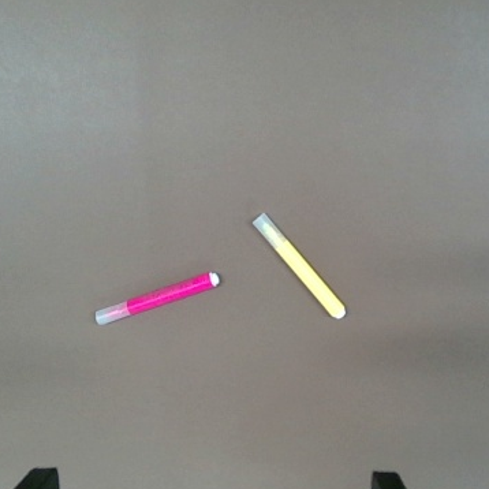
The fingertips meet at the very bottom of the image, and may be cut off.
Prompt: gripper cam: up or down to line up with the magenta pen at (187, 288)?
[A] down
[B] up
Response: [B] up

Prompt: Please say distance from gripper finger tip until the yellow pen at (267, 227).
[A] 15 in
[B] 8 in
Response: [A] 15 in

Prompt: Quick one: lateral offset from the jaws to the magenta pen at (187, 288)?
[A] right 2 in
[B] left 2 in
Response: [B] left 2 in

Prompt: Forward distance along the approach axis, fingertips to the magenta pen at (187, 288)?
[A] 15 in
[B] 64 in
[C] 31 in
Response: [A] 15 in

